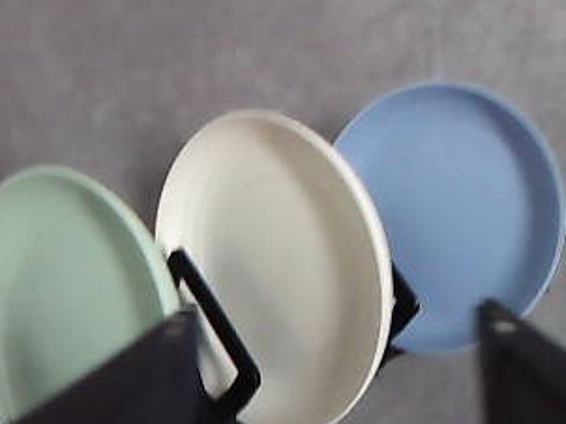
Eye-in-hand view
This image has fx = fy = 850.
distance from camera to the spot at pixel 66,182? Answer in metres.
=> Approximately 0.448 metres
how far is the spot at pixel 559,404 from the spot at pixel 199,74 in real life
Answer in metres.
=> Approximately 0.692 metres
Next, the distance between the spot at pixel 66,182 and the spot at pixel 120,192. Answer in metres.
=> Approximately 0.220 metres
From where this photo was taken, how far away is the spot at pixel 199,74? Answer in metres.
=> Approximately 0.764 metres
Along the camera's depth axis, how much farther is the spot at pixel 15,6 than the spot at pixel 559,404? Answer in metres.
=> Approximately 0.658 metres
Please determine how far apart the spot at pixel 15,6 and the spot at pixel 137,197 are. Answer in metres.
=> Approximately 0.224 metres
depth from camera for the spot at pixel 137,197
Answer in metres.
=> Approximately 0.669 metres
